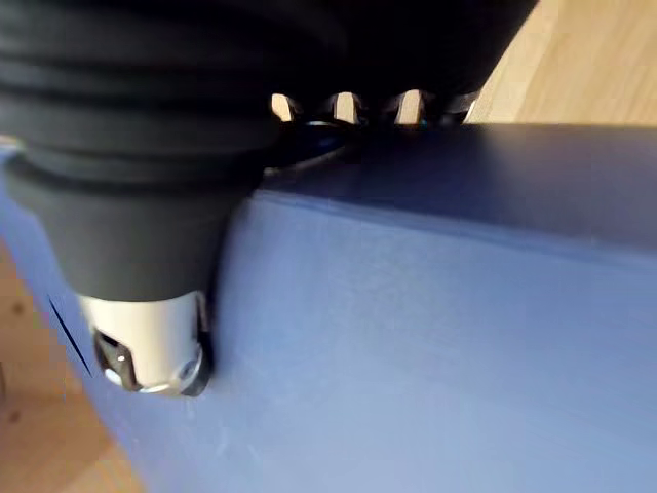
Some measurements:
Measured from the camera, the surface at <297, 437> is 11.5 centimeters away.
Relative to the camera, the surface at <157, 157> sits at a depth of 6.1 centimeters.
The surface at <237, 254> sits 7.7 centimeters from the camera.
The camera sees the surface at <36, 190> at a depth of 6.1 centimeters.
